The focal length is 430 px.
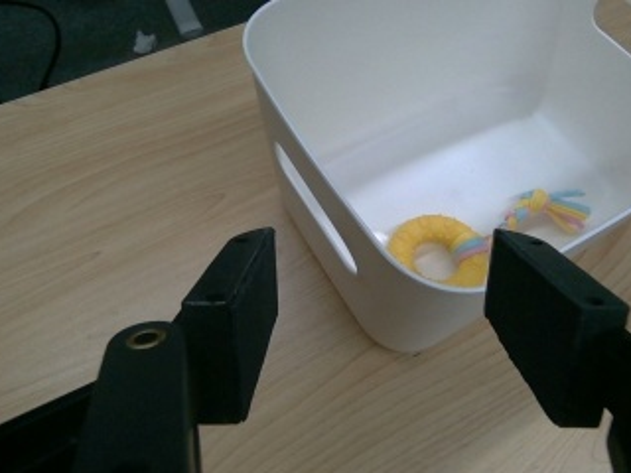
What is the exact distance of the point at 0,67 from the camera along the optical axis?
128.9cm

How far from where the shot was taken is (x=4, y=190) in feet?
1.125

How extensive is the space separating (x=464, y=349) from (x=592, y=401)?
22.5 cm

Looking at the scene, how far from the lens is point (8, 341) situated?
0.291 meters

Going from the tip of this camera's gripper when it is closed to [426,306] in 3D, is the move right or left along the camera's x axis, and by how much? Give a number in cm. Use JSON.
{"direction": "right", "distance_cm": 2.8}

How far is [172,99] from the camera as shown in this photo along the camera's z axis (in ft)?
1.255

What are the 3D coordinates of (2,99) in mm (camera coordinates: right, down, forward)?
(-869, -382, 1239)

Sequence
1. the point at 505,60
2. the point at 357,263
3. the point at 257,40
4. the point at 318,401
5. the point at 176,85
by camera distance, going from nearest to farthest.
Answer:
the point at 357,263 < the point at 257,40 < the point at 318,401 < the point at 505,60 < the point at 176,85

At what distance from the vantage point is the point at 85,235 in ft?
1.067

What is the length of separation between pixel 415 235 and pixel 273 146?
12.3cm

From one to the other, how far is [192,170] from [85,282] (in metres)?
0.113

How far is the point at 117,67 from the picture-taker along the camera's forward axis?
1.310 feet

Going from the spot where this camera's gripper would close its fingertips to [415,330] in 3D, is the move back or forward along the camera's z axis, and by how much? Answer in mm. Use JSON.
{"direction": "forward", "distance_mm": 100}

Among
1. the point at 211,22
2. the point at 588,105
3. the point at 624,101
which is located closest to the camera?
the point at 624,101

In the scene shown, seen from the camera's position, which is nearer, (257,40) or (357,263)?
(357,263)

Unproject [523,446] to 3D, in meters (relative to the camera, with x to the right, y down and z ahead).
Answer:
(0.130, 0.131, 0.258)

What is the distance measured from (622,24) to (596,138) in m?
0.194

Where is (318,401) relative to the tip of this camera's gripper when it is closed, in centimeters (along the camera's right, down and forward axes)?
(-1.4, 9.7, 15.9)

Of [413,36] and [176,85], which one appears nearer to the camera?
[413,36]

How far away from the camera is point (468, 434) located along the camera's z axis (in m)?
0.261

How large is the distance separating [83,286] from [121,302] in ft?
0.099

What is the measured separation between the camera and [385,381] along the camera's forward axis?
276 mm

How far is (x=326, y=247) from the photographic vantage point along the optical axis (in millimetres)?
249

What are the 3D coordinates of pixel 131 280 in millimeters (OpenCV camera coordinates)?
(-129, 31, 309)

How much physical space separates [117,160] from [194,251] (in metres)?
0.108

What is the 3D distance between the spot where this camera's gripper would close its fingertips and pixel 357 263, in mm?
83

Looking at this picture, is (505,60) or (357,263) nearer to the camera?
(357,263)
